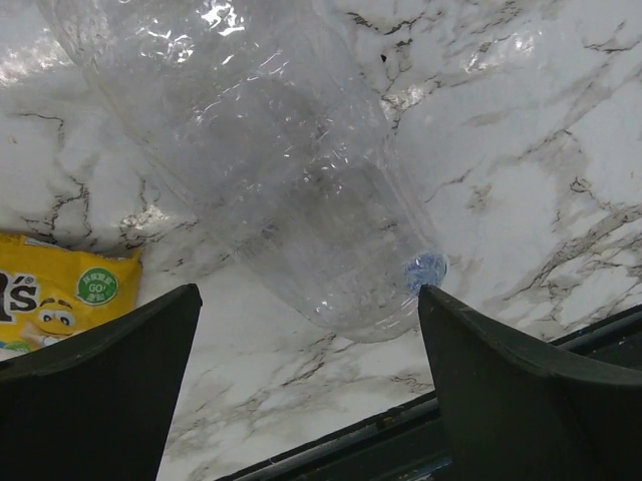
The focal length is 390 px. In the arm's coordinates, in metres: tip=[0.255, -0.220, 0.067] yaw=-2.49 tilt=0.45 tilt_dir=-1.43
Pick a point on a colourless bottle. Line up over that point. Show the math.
Colourless bottle: at (282, 191)
Spot straight below the gripper: (286, 235)
Error right in the image ≈ -0.001 m
Error up in the image ≈ 0.023 m
Image right, in the arm's axes = (cos(yaw), sin(yaw)) = (cos(-2.49), sin(-2.49)) = (-0.795, -0.606)
Image up, in the arm's axes = (-sin(yaw), cos(yaw)) = (0.606, -0.795)
Move = error right * image right + error up * image up = -0.001 * (-0.795, -0.606) + 0.023 * (0.606, -0.795) = (0.015, -0.018) m
Target = tip + move = (0.255, -0.220) + (0.015, -0.018) = (0.270, -0.238) m
Length of the move = sqrt(0.015^2 + (-0.018)^2) = 0.023 m
Lined up to begin with (within 0.02 m)? 0.023 >= 0.02, so no
